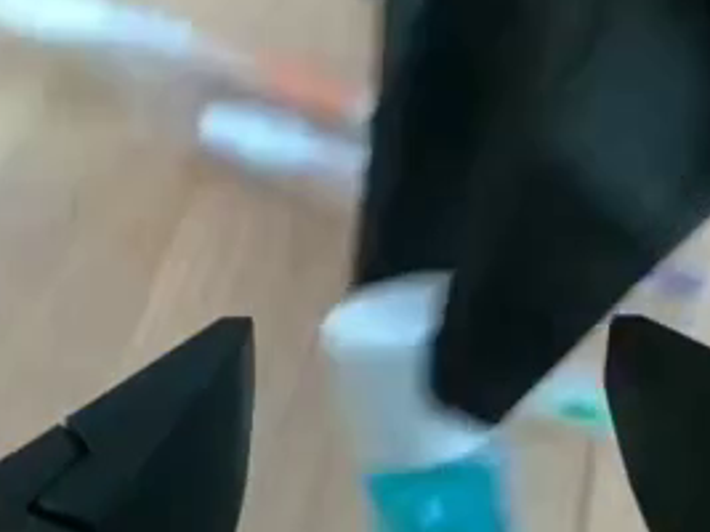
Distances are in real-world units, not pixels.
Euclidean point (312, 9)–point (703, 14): 19.1 centimetres
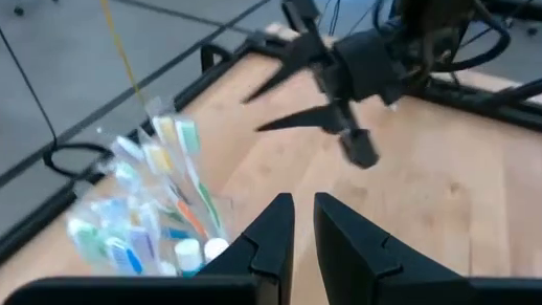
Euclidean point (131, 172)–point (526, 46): 339.6 centimetres
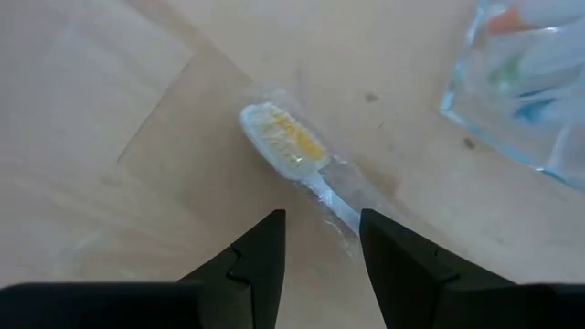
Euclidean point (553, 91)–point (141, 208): 17.1 centimetres
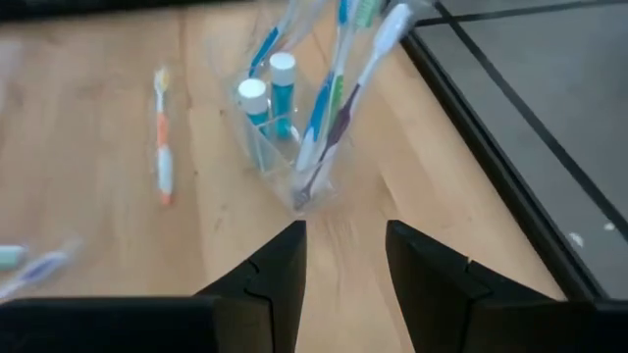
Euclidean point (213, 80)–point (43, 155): 19.5 centimetres
